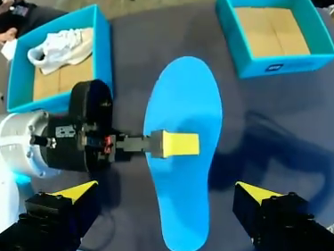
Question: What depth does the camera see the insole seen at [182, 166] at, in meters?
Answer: 0.200 meters.

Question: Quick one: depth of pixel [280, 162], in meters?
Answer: 0.523 meters.

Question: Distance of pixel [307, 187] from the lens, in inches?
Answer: 19.7 inches.

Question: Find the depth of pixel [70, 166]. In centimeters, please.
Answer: 18.7 centimeters.

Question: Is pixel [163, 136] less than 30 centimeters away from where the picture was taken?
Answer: Yes.

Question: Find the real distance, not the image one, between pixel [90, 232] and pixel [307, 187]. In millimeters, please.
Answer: 781 millimeters.

